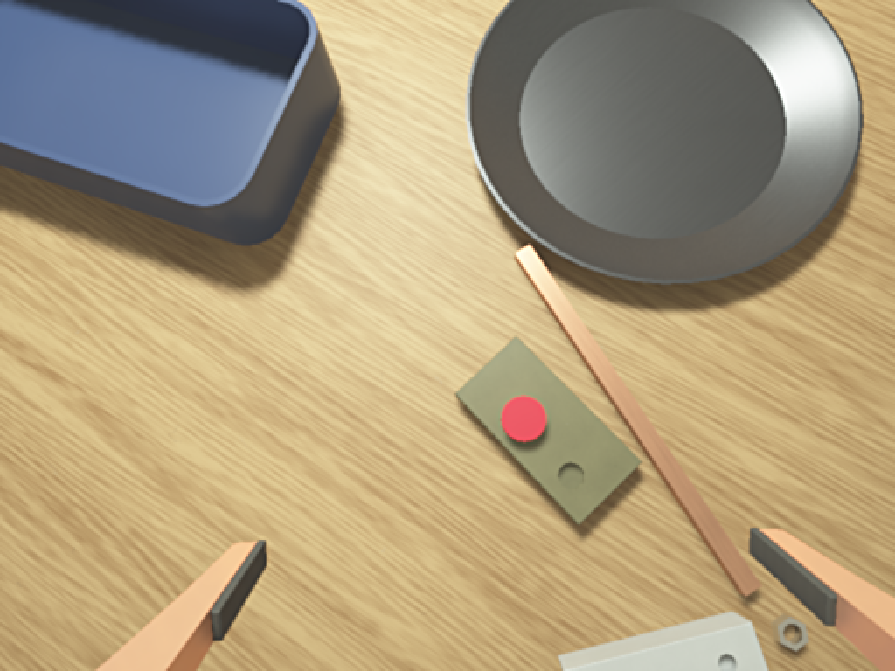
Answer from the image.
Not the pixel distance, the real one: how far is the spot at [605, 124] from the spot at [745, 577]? 0.320 meters
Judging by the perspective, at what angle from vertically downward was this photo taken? 14°
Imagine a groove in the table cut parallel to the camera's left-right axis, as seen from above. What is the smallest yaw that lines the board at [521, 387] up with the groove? 47°
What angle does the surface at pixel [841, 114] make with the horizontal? 31°
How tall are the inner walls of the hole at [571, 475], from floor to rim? 0.005 meters
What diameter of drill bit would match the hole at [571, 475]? 0.016 meters
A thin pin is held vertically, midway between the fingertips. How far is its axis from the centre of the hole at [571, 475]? 0.049 meters
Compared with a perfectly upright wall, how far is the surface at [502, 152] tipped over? 62°
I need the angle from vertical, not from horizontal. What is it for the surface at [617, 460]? 90°
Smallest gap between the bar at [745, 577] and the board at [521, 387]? 0.008 meters
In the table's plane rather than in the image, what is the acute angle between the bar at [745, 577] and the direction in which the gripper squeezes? 61°
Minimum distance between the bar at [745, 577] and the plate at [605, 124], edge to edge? 0.011 meters
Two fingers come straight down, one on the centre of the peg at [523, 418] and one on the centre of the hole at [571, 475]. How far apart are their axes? 0.046 meters
